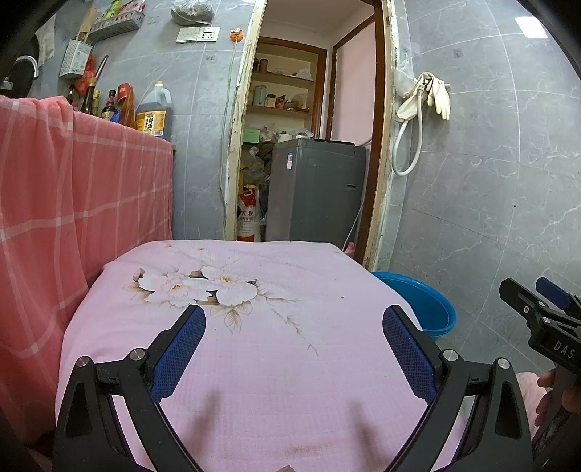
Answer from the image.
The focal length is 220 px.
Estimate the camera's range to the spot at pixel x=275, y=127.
191.1 centimeters
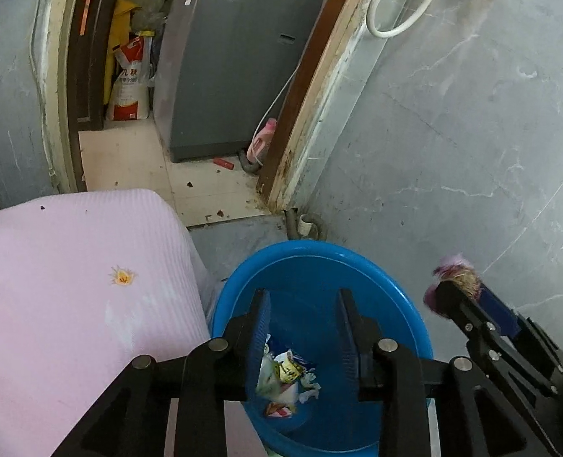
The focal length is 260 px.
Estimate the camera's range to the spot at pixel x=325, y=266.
33.8 centimeters
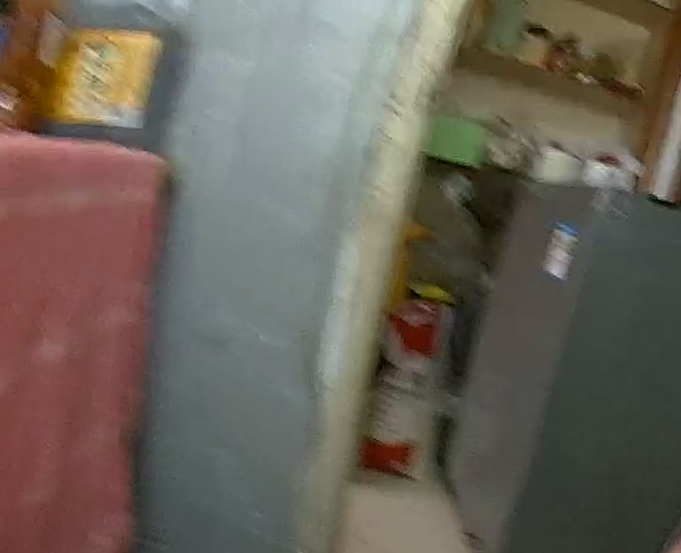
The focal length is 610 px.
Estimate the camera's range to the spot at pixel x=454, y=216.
163.9 centimeters
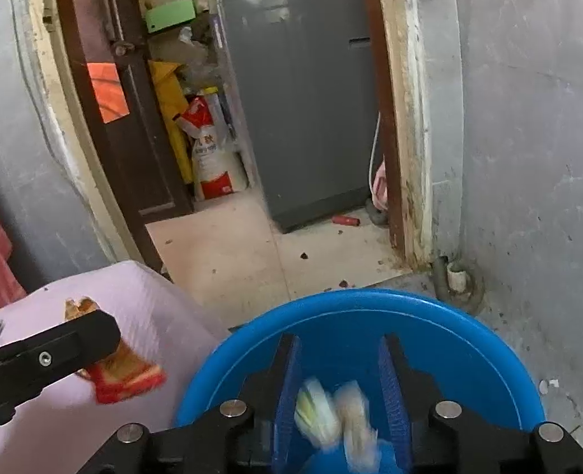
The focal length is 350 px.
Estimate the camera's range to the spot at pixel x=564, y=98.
37.3 centimeters
